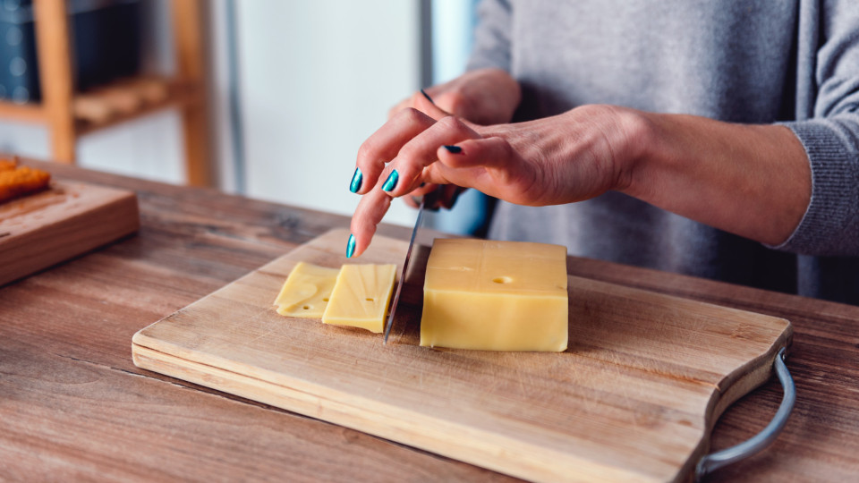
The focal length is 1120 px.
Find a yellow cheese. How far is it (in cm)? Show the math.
Pixel: (496, 296)
Edges: (424, 294), (565, 298)
Size in the image = sqrt((565 - 424)^2 + (298 - 294)^2) = 141 px
Actual size ≈ 8.2 cm
Distance = focal length * actual size / size in the image = 1120 * 8.2 / 141 = 65.1 cm
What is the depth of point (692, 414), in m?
0.596
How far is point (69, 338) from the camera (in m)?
0.681
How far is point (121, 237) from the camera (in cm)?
82.5
